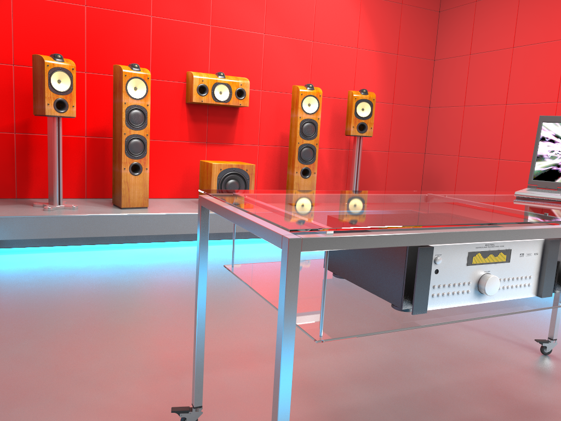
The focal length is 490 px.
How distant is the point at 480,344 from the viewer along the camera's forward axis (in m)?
2.12

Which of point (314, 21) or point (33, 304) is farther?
point (314, 21)

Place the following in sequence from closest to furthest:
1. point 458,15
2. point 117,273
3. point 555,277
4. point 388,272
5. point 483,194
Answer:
1. point 388,272
2. point 555,277
3. point 483,194
4. point 117,273
5. point 458,15

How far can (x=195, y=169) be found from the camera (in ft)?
14.2

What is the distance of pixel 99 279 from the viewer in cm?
270

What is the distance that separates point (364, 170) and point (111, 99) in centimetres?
256

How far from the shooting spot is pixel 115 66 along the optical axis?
3536 mm

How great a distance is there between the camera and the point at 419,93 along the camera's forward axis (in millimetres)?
5225

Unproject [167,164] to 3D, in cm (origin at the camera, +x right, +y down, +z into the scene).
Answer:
(-97, -40, 420)

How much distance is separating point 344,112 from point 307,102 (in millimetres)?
858

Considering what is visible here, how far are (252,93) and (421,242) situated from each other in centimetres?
371

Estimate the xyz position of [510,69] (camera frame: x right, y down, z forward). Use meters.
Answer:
(2.08, -1.27, 4.38)

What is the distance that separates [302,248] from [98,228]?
9.09 ft

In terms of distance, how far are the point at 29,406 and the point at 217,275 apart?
152cm

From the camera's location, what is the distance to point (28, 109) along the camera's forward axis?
3691mm

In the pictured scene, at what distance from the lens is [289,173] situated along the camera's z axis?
431 centimetres

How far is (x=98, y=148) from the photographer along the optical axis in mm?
3944

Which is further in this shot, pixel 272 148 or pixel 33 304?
pixel 272 148

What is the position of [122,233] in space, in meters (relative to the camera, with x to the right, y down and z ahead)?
(-1.09, 0.16, 3.36)

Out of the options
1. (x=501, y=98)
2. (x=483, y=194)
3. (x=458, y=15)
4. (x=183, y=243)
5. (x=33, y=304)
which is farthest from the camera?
(x=458, y=15)

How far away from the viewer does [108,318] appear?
2.16 metres

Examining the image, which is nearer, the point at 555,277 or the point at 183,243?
the point at 555,277

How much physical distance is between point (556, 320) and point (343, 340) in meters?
0.88
